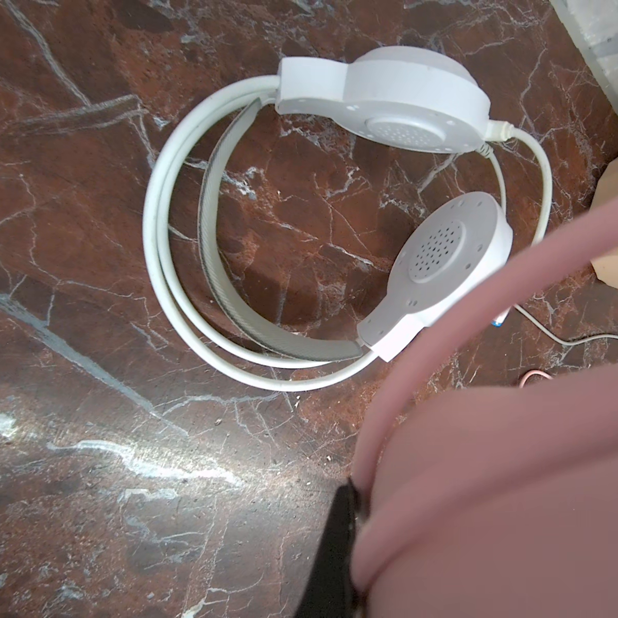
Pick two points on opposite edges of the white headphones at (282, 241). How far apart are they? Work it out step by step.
Real span ~ 20.7 cm
Edge pixels: (175, 328), (477, 85)
Span in pixels = sqrt((477 - 175)**2 + (328 - 85)**2) = 388 px
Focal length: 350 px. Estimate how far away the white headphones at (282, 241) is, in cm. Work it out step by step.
Distance = focal length * real span / span in pixels = 350 * 20.7 / 388 = 18.7 cm
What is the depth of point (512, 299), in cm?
6.6
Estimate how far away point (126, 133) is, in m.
0.201
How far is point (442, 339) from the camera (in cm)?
7.3
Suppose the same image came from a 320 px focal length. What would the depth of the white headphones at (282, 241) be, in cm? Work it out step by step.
Distance = focal length * real span / span in pixels = 320 * 20.7 / 388 = 17.1 cm
